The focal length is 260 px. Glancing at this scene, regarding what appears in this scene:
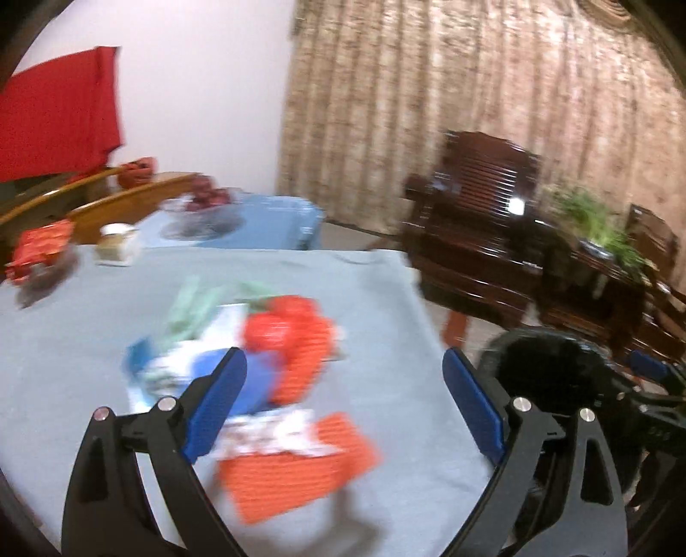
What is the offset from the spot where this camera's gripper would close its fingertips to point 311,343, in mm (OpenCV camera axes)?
(-34, 29, 135)

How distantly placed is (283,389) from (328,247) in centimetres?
170.8

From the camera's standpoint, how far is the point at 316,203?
242.2cm

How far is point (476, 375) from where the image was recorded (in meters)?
0.085

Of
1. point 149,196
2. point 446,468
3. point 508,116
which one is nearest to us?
point 446,468

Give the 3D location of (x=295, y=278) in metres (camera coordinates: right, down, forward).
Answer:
(-0.087, -0.005, 0.454)

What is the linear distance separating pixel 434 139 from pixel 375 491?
2100 millimetres

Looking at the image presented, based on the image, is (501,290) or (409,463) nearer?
(409,463)

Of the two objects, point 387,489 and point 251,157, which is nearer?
point 387,489

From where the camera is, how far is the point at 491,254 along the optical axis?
1.137 meters

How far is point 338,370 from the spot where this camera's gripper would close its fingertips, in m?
0.184

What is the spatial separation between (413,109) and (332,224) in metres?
1.262

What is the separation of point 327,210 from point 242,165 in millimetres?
899

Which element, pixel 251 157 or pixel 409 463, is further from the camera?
pixel 251 157

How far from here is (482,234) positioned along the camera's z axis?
1.452 m

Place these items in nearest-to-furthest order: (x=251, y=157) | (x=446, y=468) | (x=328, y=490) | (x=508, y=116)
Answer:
(x=328, y=490) < (x=446, y=468) < (x=508, y=116) < (x=251, y=157)

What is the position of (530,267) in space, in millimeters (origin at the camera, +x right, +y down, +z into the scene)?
(893, -67, 1052)

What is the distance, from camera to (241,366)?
106 millimetres

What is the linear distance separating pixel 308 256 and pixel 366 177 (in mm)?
1846

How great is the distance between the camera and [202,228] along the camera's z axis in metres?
0.599

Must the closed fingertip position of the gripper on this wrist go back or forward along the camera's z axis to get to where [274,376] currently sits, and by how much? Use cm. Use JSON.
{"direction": "forward", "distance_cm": 8.7}

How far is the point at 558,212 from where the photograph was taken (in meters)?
1.377

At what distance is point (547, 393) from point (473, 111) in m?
1.906

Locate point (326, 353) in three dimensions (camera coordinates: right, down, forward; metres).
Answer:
(-0.020, 0.077, 0.276)

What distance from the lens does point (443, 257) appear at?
1.262 m

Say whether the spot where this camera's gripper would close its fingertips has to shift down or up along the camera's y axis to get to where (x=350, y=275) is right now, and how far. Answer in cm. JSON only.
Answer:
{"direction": "up", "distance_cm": 4.6}

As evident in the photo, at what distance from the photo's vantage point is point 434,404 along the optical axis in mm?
250
